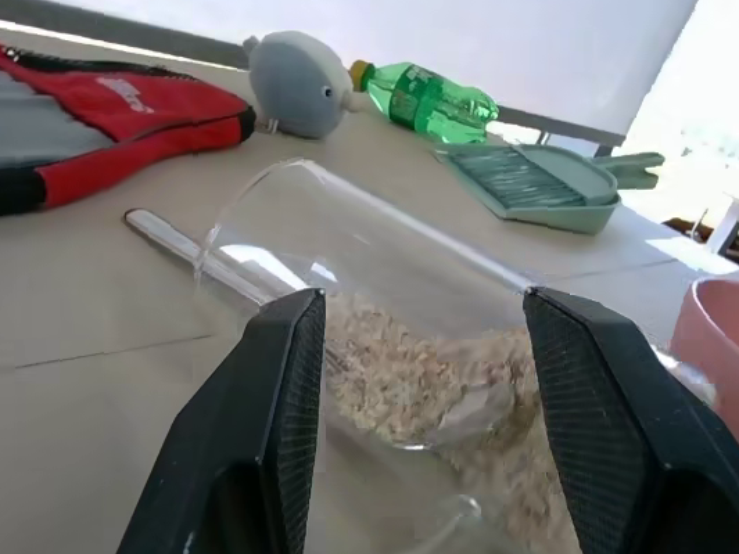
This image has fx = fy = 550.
Input: What's the depth of the surface at (111,222) in this frame (centimeters)? Return JSON.
Output: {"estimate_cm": 22.3}
Input: Which of the teal scoop at (535,183) and the spoon at (183,244) is at the greater distance from the camera? Return JSON.
Output: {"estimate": "teal scoop"}
Input: State how much farther from the camera the surface at (387,82) is than the surface at (154,326). [centimeters] Return JSON.
Output: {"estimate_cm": 39.0}
Input: How far back from the lens is the oatmeal at (440,391) (centimeters)? Return JSON.
Output: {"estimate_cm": 13.9}
Input: please estimate depth for the surface at (535,230)
[centimeters] Return JSON.
Output: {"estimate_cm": 41.9}
Input: Less than 44 centimeters from the camera: is that where the surface at (122,279) is? Return JSON.
Output: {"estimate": true}
Input: Looking at this photo, what's the depth of the surface at (309,146) (centimeters)? Return JSON.
Output: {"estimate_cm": 40.1}
